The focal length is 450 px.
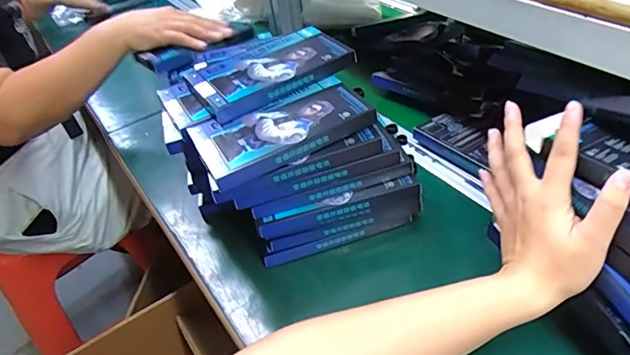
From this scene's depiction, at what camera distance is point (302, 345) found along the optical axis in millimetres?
327

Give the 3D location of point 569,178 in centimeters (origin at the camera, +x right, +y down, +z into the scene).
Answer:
(20.1, 0.1, 34.3)

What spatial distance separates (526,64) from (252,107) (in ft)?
1.094

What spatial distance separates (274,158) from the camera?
40.6cm

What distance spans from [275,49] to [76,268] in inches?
46.61

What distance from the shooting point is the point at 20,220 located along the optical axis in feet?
2.775

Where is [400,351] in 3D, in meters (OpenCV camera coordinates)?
(0.065, 0.130, 0.334)

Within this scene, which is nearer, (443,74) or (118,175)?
(443,74)

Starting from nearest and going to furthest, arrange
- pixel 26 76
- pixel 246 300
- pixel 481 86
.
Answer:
pixel 246 300 → pixel 481 86 → pixel 26 76

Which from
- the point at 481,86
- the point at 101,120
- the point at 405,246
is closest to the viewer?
the point at 405,246

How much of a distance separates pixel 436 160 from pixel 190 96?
313 mm

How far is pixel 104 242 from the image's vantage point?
941 millimetres

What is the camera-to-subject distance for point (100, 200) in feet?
2.986

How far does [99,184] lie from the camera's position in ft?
2.981

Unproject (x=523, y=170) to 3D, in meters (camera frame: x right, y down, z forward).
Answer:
(0.175, -0.006, 0.368)

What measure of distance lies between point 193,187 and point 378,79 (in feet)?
1.062

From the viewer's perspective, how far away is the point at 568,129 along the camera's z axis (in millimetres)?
344

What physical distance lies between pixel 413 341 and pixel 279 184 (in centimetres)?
18.2

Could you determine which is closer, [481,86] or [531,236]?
[531,236]

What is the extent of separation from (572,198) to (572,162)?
1.13 inches

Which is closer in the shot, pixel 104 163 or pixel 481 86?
pixel 481 86

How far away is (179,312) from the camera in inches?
28.55

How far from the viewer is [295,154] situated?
16.34 inches
